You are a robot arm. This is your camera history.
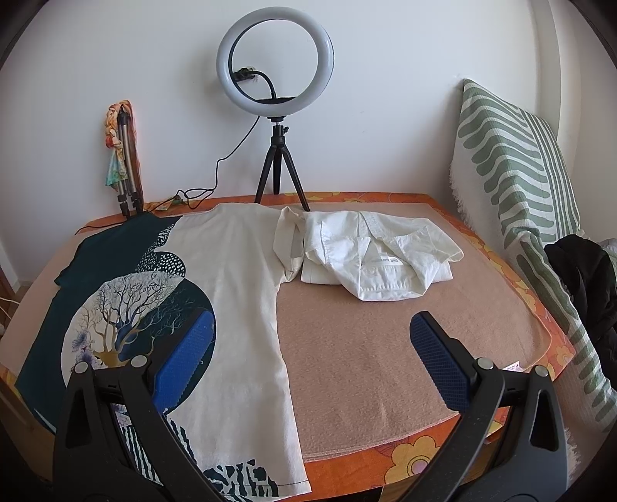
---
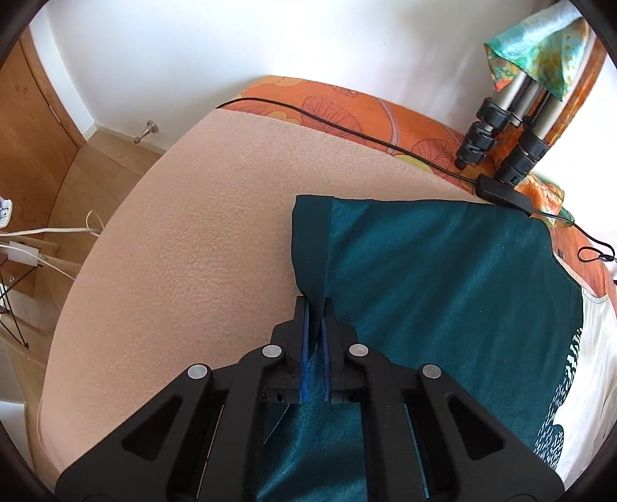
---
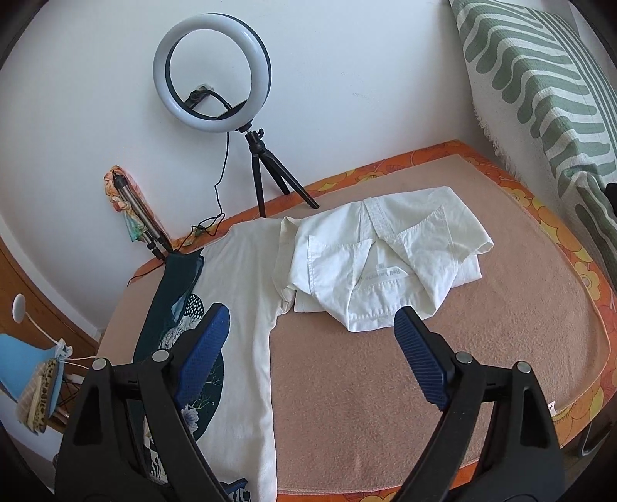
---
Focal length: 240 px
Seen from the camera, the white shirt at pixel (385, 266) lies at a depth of 274mm.
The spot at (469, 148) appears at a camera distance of 453mm.
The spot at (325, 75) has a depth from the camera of 416mm.
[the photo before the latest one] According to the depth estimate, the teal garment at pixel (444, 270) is 151mm from the camera.
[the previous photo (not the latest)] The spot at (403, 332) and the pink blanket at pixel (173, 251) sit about 182mm from each other.
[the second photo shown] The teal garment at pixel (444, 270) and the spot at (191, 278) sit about 187mm from each other.
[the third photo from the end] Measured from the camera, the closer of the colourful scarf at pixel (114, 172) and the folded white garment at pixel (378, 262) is the folded white garment.
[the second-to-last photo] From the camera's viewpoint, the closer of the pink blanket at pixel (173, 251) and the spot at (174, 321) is the spot at (174, 321).
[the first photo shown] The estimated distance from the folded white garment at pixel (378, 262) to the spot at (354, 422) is 221mm.
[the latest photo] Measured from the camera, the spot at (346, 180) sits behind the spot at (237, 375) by 261mm.
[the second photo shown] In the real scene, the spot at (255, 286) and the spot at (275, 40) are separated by 350mm, point to point.
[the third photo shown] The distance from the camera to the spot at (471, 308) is 221mm.
